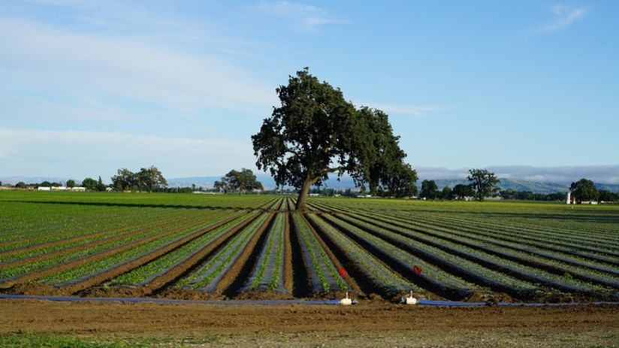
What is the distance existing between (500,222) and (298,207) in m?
21.6

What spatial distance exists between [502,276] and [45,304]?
46.5ft

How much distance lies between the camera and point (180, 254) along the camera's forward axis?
23906 millimetres

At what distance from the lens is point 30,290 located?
49.8 feet

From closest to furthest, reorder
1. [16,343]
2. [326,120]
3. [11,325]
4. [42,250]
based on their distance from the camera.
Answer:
[16,343] → [11,325] → [42,250] → [326,120]

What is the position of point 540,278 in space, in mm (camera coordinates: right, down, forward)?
(7717, 3488, 19297)

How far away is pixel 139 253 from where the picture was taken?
939 inches

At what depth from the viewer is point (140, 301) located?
1447 cm

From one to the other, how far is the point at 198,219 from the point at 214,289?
34.7 meters

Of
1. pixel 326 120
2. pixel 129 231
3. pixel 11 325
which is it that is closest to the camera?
pixel 11 325

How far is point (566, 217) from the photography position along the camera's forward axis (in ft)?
252

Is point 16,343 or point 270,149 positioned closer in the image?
point 16,343

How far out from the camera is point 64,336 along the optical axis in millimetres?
10477

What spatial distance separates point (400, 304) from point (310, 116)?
4235 cm

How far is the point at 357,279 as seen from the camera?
1905 centimetres

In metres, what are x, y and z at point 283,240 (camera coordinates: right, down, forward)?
(-1.39, 3.59, 31.03)

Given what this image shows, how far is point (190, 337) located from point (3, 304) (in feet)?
18.6

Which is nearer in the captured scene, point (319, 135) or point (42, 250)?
point (42, 250)

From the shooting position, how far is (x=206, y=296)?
1517 centimetres

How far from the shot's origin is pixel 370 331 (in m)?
11.6

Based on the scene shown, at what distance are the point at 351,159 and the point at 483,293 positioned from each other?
44356 mm

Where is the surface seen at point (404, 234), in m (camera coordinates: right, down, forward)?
(6.20, 3.97, 37.66)

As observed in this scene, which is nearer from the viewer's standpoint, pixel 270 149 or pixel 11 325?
pixel 11 325
